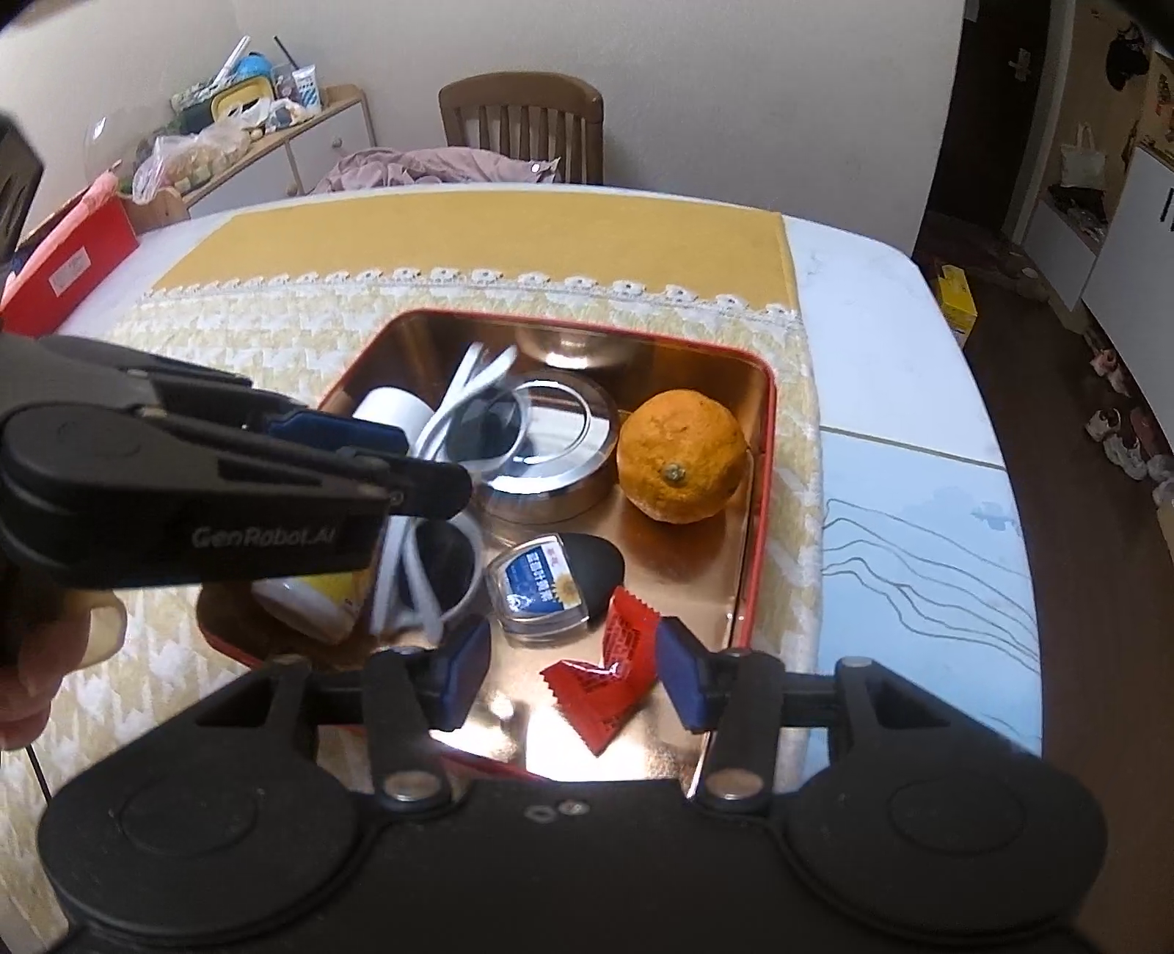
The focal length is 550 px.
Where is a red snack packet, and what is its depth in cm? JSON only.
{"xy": [596, 697], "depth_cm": 17.6}
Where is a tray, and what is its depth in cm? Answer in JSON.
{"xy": [698, 571], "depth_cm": 22.4}
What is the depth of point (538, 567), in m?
0.208
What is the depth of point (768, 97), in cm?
82.1
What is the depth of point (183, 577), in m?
0.077
